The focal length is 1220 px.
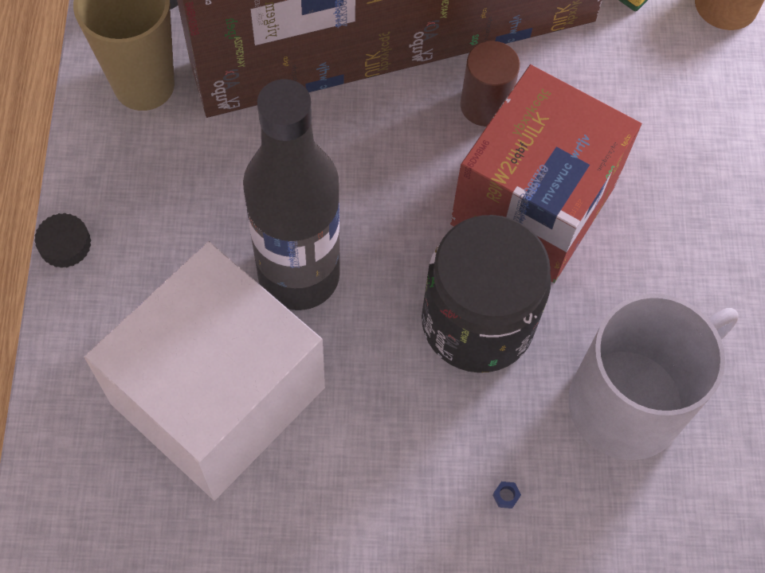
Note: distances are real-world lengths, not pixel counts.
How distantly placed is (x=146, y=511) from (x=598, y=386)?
31.1cm

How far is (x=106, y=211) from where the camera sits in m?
0.904

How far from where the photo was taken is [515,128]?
83.5cm

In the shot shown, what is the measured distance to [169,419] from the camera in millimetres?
741

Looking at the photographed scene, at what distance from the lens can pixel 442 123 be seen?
94.3cm

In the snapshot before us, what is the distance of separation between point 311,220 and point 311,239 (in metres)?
0.026

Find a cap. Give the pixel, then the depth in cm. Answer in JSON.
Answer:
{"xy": [63, 240], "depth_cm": 87.9}

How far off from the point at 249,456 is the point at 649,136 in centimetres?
39.8

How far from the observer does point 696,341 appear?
0.796 meters

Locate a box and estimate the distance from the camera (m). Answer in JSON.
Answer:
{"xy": [546, 163], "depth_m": 0.825}

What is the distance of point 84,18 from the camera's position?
2.840ft

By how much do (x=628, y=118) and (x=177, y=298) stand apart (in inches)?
13.06

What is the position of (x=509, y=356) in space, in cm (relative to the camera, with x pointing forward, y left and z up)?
(83.8, -8.8, -4.9)

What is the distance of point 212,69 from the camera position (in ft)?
2.898

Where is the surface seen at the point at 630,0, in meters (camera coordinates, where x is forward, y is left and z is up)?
(0.982, -0.201, 0.231)

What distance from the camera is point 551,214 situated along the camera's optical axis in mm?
810

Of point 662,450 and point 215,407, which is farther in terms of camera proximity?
point 662,450

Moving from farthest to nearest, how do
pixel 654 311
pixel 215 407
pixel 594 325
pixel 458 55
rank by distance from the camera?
1. pixel 458 55
2. pixel 594 325
3. pixel 654 311
4. pixel 215 407

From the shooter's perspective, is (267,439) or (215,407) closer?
(215,407)
